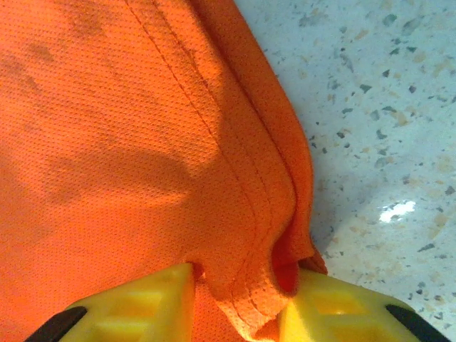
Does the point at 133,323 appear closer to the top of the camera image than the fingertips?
no
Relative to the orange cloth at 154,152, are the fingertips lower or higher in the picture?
lower
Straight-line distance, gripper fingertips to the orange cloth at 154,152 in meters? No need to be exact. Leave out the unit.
0.05
